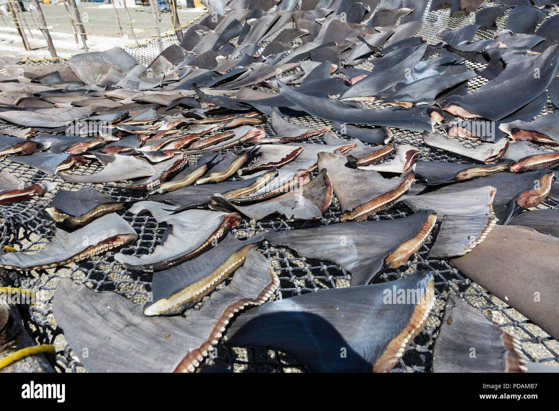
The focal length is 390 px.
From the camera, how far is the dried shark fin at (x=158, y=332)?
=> about 49.3 centimeters
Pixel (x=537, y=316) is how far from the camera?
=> about 51.5 centimeters
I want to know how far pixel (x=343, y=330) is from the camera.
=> about 49.6 centimeters
